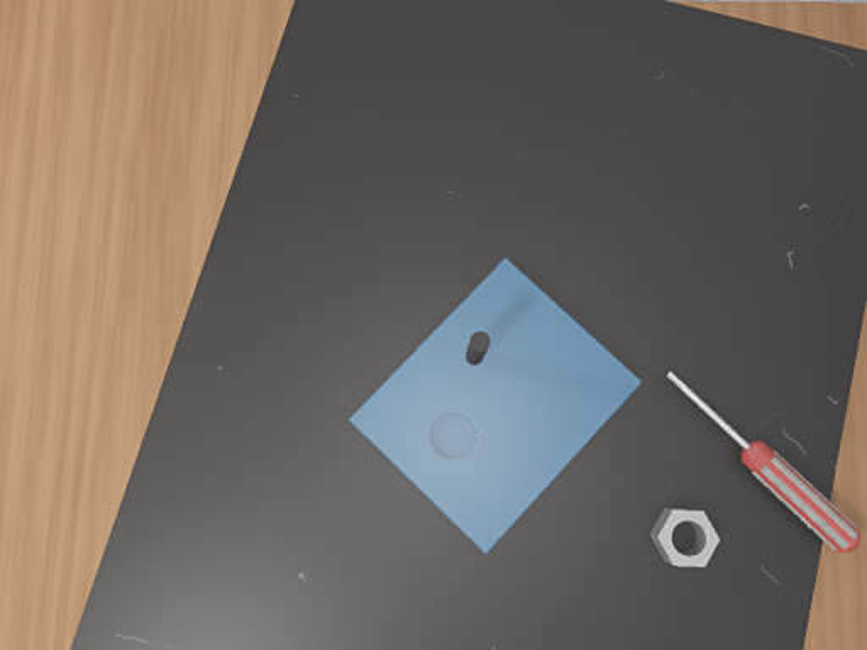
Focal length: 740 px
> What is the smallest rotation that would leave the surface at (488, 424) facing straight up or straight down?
0°.
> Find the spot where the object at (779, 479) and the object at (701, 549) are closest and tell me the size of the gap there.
3.3 centimeters.
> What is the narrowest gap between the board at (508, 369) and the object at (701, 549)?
5.1 centimeters.
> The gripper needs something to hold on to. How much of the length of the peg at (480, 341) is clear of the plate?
4.8 centimeters.
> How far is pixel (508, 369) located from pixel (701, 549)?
12.6 centimeters.
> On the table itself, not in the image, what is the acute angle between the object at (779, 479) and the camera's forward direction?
45°.
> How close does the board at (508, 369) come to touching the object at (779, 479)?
1.3 centimeters.
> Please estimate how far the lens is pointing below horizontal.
80°.
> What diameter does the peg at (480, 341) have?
0.9 centimeters.
